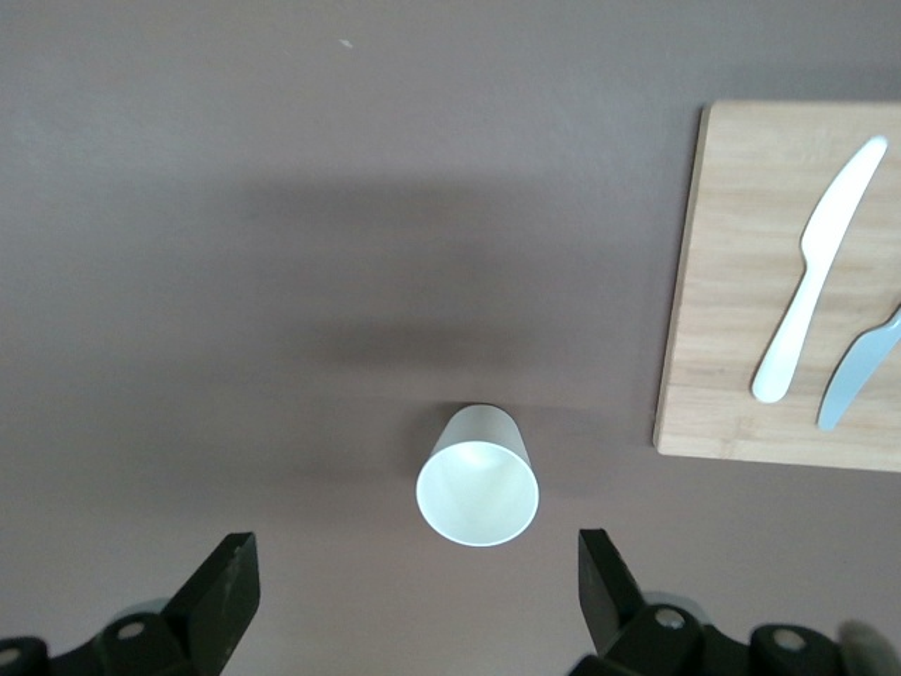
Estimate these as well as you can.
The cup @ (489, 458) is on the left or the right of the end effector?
Right

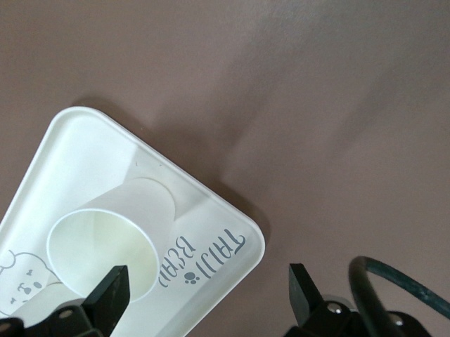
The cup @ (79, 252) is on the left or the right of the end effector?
Left

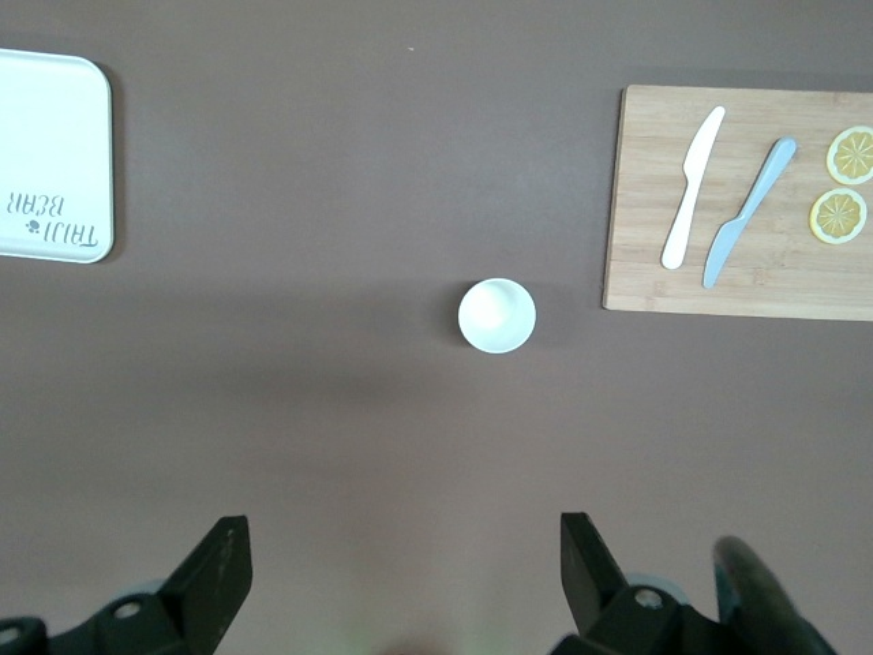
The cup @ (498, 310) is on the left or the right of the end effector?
Right

